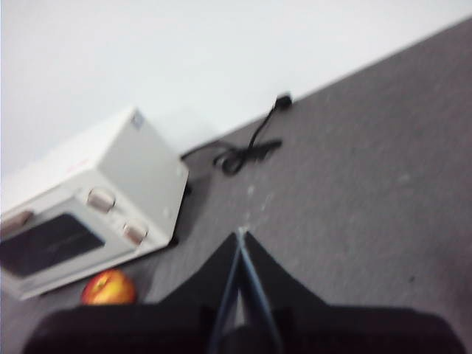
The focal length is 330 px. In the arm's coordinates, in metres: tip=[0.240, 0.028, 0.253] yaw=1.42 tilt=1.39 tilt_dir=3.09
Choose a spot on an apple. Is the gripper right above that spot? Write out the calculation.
Apple: pixel (109, 288)
Spot straight below the gripper: below the picture
Offset right in the picture ≈ -0.301 m
Offset up in the picture ≈ 0.212 m
Picture right, in the arm's axes = (cos(yaw), sin(yaw)) = (cos(1.42), sin(1.42)) = (0.150, 0.989)
Picture up, in the arm's axes = (-sin(yaw), cos(yaw)) = (-0.989, 0.150)
Move = offset right · picture right + offset up · picture up = -0.301 · (0.150, 0.989) + 0.212 · (-0.989, 0.150) = (-0.255, -0.266) m
Goal = tip + move = (0.240, 0.028) + (-0.255, -0.266) = (-0.015, -0.238) m
Length of the move = √((-0.255)² + (-0.266)²) = 0.368 m
Lined up (within 0.02 m)? 0.368 ≥ 0.02, so no
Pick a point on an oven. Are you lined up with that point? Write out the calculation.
Oven: pixel (89, 203)
Spot straight below the gripper: below the picture
Offset right in the picture ≈ -0.279 m
Offset up in the picture ≈ 0.275 m
Picture right, in the arm's axes = (cos(yaw), sin(yaw)) = (cos(1.42), sin(1.42)) = (0.150, 0.989)
Picture up, in the arm's axes = (-sin(yaw), cos(yaw)) = (-0.989, 0.150)
Move = offset right · picture right + offset up · picture up = -0.279 · (0.150, 0.989) + 0.275 · (-0.989, 0.150) = (-0.314, -0.235) m
Goal = tip + move = (0.240, 0.028) + (-0.314, -0.235) = (-0.074, -0.207) m
Length of the move = √((-0.314)² + (-0.235)²) = 0.392 m
Lined up (within 0.02 m)? 0.392 ≥ 0.02, so no
